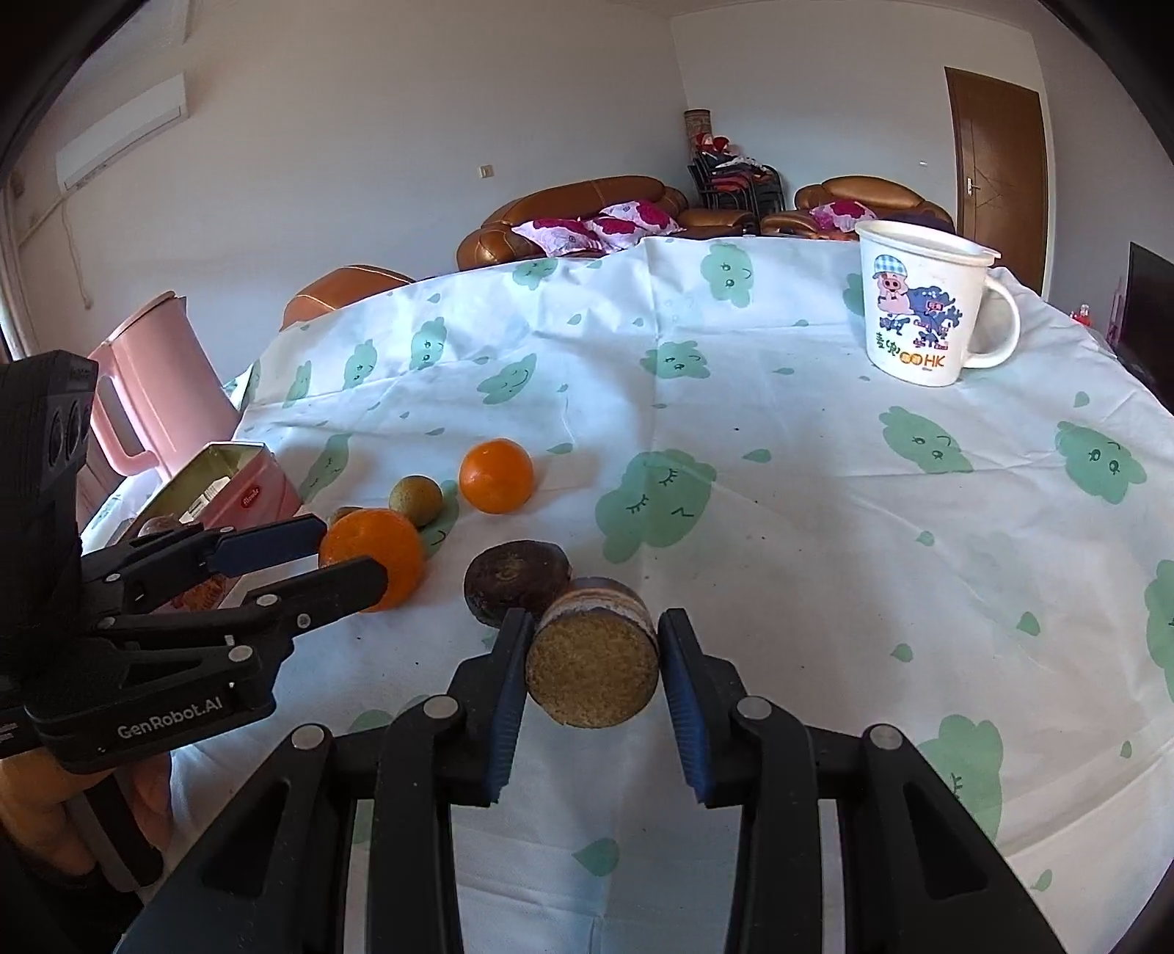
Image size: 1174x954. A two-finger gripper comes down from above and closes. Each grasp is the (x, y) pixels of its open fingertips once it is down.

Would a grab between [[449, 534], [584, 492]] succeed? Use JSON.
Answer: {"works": false, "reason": "slips"}

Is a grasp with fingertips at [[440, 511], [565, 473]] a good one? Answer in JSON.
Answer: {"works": true}

